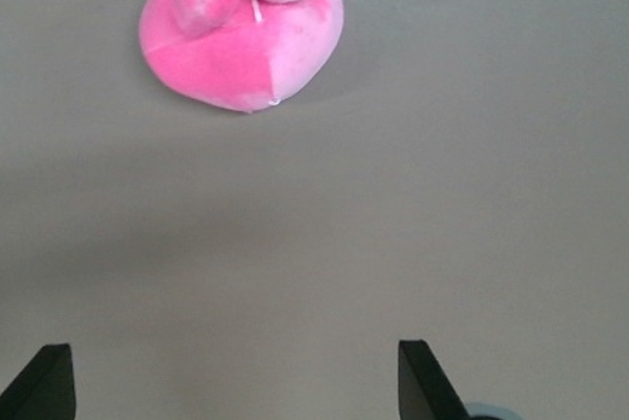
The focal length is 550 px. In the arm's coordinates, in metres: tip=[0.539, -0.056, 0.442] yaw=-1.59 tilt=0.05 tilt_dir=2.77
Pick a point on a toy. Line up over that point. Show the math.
Toy: at (242, 20)
Going straight down, the gripper lands at: (264, 142)
Offset right in the picture ≈ -0.012 m
Offset up in the picture ≈ 0.118 m
Picture right, in the arm's axes = (cos(yaw), sin(yaw)) = (cos(-1.59), sin(-1.59)) = (-0.019, -1.000)
Picture up, in the arm's axes = (-sin(yaw), cos(yaw)) = (1.000, -0.019)
Move = offset right * picture right + offset up * picture up = -0.012 * (-0.019, -1.000) + 0.118 * (1.000, -0.019) = (0.118, 0.010) m
New position = tip + move = (0.539, -0.056) + (0.118, 0.010) = (0.657, -0.046) m
Distance to move = sqrt(0.118^2 + 0.010^2) = 0.118 m
Lined up before the move (within 0.02 m)? 0.118 >= 0.02, so no
